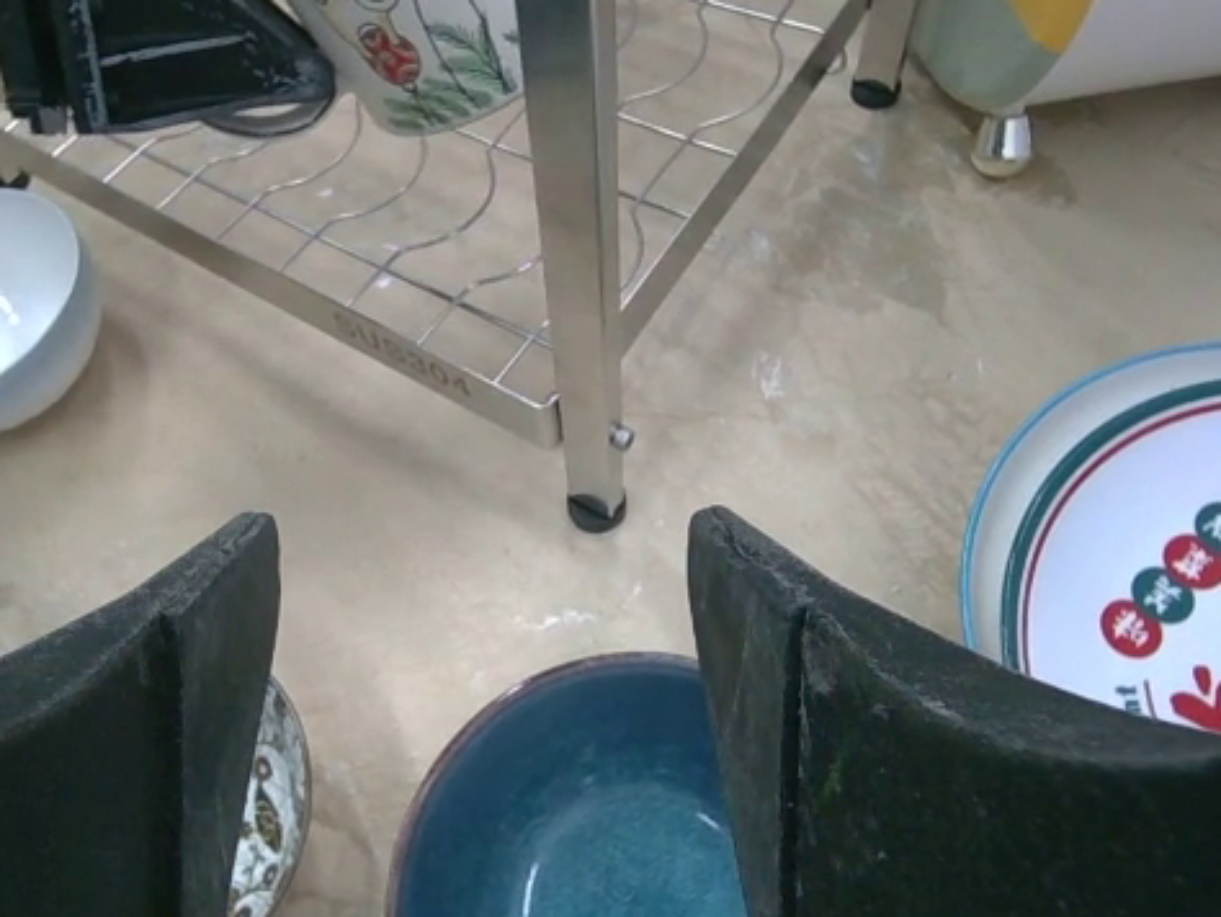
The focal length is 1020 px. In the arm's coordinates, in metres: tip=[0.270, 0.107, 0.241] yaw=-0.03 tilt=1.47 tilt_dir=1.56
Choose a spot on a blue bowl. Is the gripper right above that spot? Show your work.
Blue bowl: pixel (562, 882)
Going straight down, the gripper lands at: (589, 829)
Gap right in the image ≈ -0.010 m
Gap up in the image ≈ -0.015 m
Image right, in the arm's axes = (cos(yaw), sin(yaw)) = (cos(-0.03), sin(-0.03)) = (1.000, -0.030)
Image up, in the arm's axes = (-sin(yaw), cos(yaw)) = (0.030, 1.000)
Move = gap right * image right + gap up * image up = -0.010 * (1.000, -0.030) + (-0.015) * (0.030, 1.000) = (-0.010, -0.015) m
Target = tip + move = (0.270, 0.107) + (-0.010, -0.015) = (0.260, 0.092) m
Length of the move = sqrt((-0.010)^2 + (-0.015)^2) = 0.018 m
Lined up (within 0.02 m)? 0.018 < 0.02, so yes
